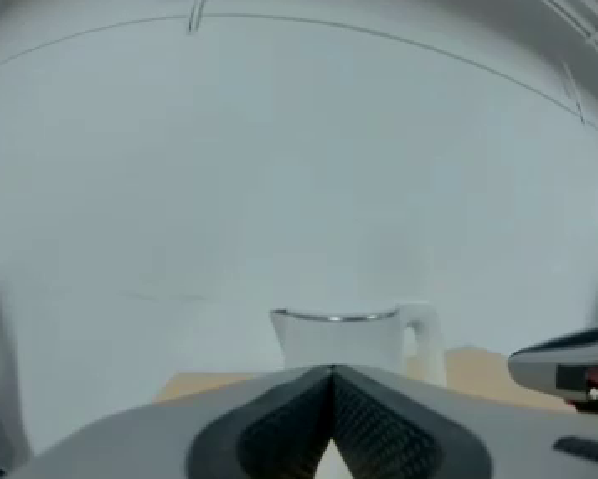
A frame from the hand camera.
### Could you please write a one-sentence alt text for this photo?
A wide-angle view past a dark gripper shows a white jug with a handle in front of a pale wall.

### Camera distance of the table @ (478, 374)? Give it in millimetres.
501

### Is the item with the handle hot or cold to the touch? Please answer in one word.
Unknown

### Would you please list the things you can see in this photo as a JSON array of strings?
["white jug or kettle", "tan tabletop", "black and grey gripper", "grey and black object at the right edge", "pale wall"]

